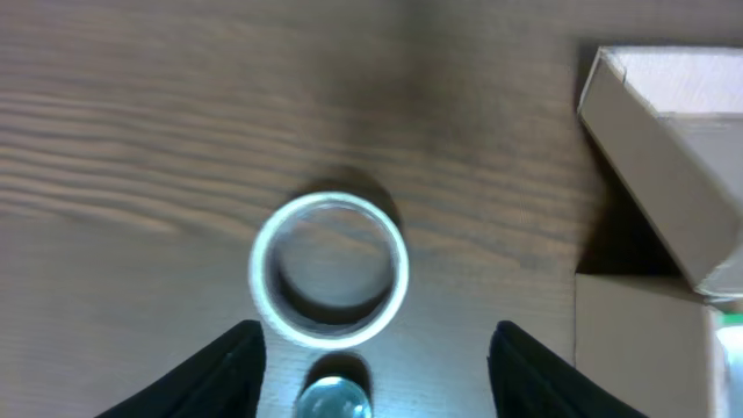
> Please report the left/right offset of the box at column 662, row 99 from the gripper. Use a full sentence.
The left-right offset of the box at column 662, row 99 with respect to the end effector is 17.8cm to the right.
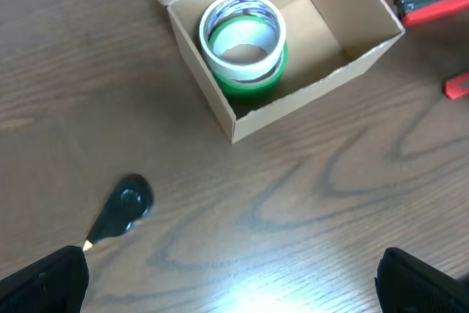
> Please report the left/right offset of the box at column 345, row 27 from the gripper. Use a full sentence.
The left-right offset of the box at column 345, row 27 with respect to the end effector is 13.9cm to the right.
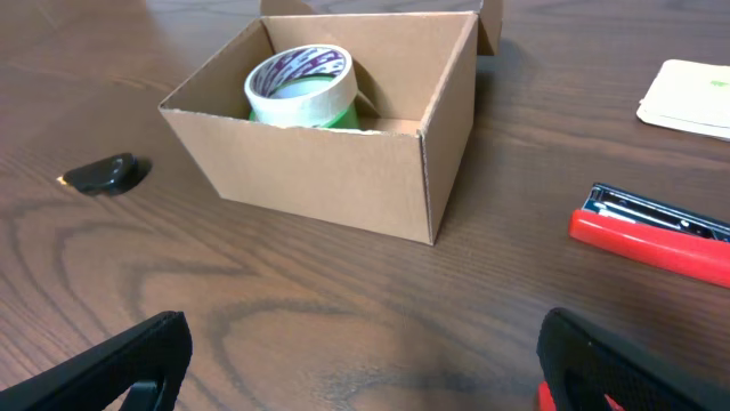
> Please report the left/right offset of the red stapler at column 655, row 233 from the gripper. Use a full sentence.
The left-right offset of the red stapler at column 655, row 233 with respect to the end effector is 16.8cm to the right.
